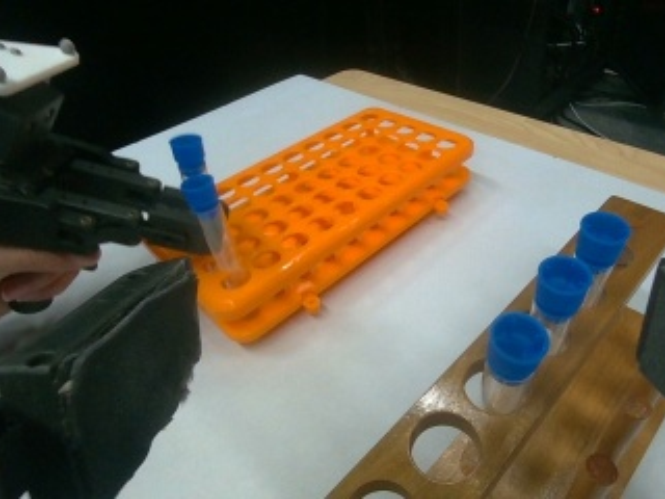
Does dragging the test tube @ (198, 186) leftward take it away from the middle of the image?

yes

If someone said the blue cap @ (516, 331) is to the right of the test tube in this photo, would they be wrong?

no

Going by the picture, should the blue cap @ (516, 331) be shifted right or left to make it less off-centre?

left

